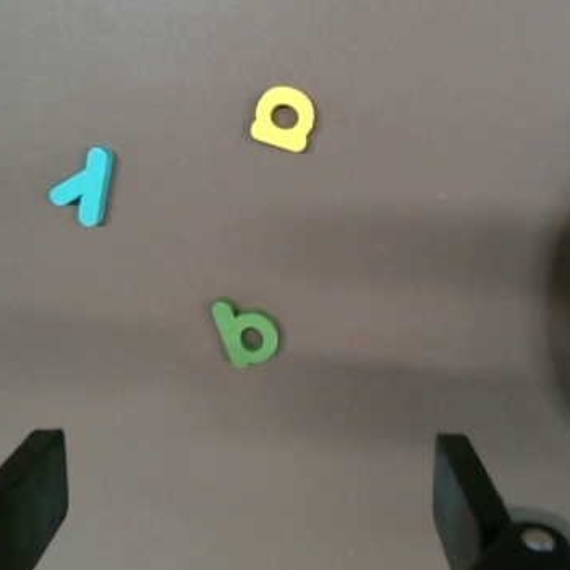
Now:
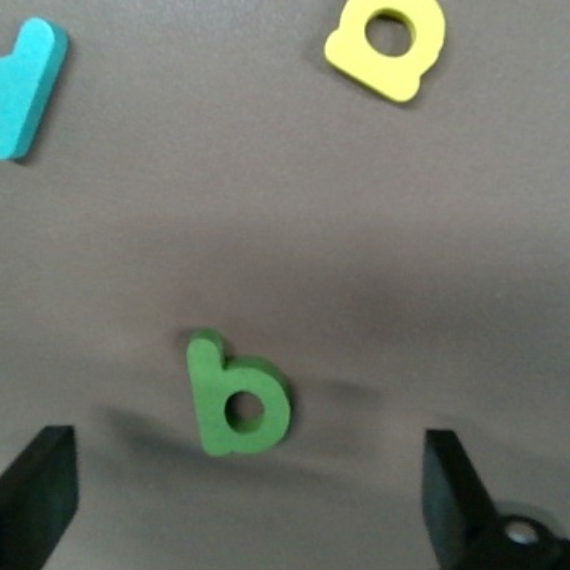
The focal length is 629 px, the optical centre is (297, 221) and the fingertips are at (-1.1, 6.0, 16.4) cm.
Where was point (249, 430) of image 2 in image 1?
[256, 348]
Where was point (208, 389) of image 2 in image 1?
[228, 330]
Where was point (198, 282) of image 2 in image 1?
[211, 272]
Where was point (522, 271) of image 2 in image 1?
[391, 230]
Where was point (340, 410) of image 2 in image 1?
[307, 328]
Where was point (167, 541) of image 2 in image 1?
[223, 421]
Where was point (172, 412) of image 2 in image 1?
[210, 345]
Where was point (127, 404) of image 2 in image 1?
[185, 347]
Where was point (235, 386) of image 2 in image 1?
[243, 325]
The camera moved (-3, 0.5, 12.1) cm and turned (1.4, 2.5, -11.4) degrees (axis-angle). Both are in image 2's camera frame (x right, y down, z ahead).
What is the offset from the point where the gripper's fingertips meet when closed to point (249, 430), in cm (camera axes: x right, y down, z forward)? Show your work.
Match in image 1: (256, 348)
Lens distortion: small
Corrected for the turn = (256, 348) rotated by (-1.4, -2.5, 11.4) degrees = (202, 351)
Disparity in y = 351 − 430 = -79 px
Pixels from centre = 351 − 221 = 130 px
Depth = (focal length × move down − pixels from centre × move ahead) ÷ disparity = (629 × 0.5 − 130 × 12.1) ÷ (-79) = (314.5 − 1573) ÷ (-79) = -1258.5 ÷ (-79) = 15.9 cm
Right of the camera = (x − centre x) × depth ÷ focal length = (249 − 297) × 15.9 ÷ 629 = -1.2 cm
Down from the camera = (y − centre y) × depth ÷ focal length = (430 − 221) × 15.9 ÷ 629 = 5.3 cm
Offset = (right, down, depth) − fingertips = (-1.2, 5.3, 15.9) − (-1.1, 6.0, 16.4) = (-0.1, -0.7, -0.5) cm
Would the fingertips close on that exact spot? yes
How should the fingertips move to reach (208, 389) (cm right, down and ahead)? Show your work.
Match in image 1: (228, 330)
Lens distortion: small
Corrected for the turn = (228, 330) rotated by (-1.4, -2.5, 11.4) degrees = (178, 328)
Disparity in y = 328 − 389 = -61 px
Pixels from centre = 328 − 221 = 107 px
Depth = (focal length × move down − pixels from centre × move ahead) ÷ disparity = (629 × 0.5 − 107 × 12.1) ÷ (-61) = (314.5 − 1294.7) ÷ (-61) = -980.2 ÷ (-61) = 16.1 cm
Right of the camera = (x − centre x) × depth ÷ focal length = (208 − 297) × 16.1 ÷ 629 = -2.3 cm
Down from the camera = (y − centre y) × depth ÷ focal length = (389 − 221) × 16.1 ÷ 629 = 4.3 cm
Offset = (right, down, depth) − fingertips = (-2.3, 4.3, 16.1) − (-1.1, 6.0, 16.4) = (-1.2, -1.7, -0.3) cm
Would the fingertips close on that exact spot? maybe
